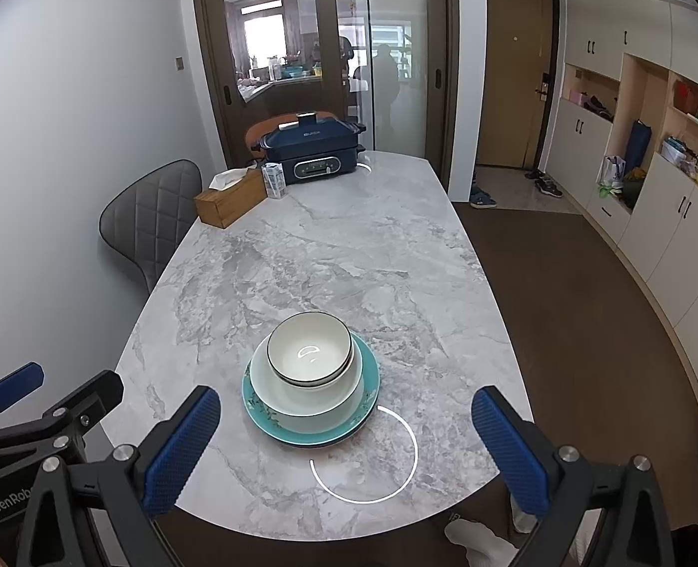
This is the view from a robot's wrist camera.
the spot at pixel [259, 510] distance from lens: 30.0 cm
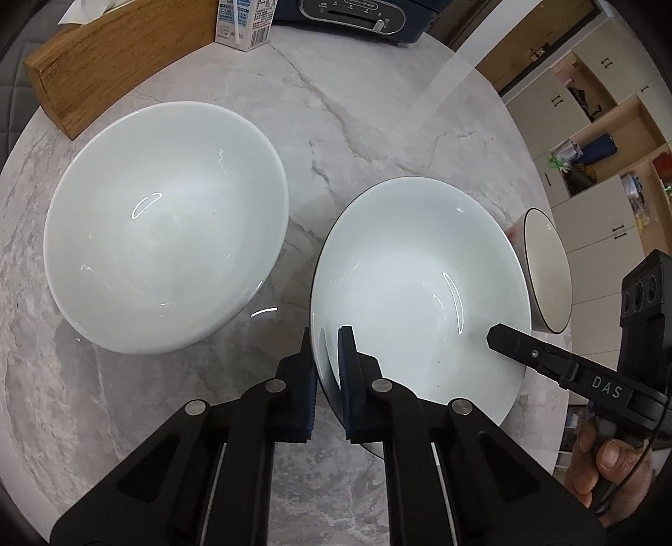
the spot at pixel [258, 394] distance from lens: 6.9 cm
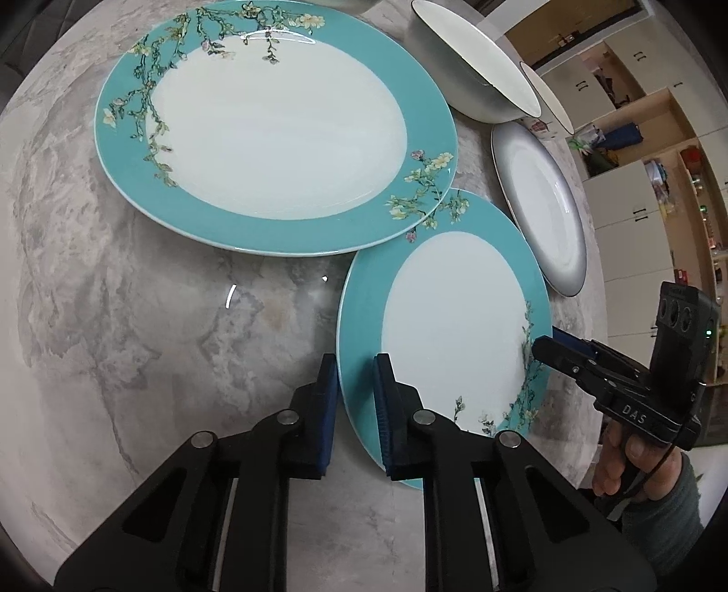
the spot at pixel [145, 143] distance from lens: 9.9 cm
